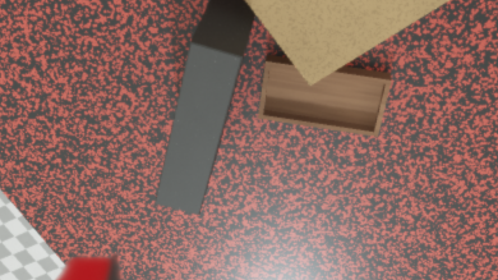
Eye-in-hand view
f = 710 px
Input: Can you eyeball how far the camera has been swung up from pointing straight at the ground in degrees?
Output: 31
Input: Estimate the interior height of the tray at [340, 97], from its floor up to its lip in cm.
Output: 0.8
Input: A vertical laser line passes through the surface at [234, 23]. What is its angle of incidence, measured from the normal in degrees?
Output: 90
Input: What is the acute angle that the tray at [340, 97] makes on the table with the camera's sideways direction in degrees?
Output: 6
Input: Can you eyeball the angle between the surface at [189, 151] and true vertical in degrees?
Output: 90
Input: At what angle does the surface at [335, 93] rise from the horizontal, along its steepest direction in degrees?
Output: 0
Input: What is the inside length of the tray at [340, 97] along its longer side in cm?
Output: 7.8
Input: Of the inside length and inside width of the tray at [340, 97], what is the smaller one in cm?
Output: 3.7
